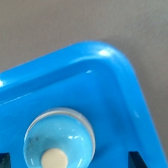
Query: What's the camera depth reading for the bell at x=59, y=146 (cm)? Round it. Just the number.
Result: 15
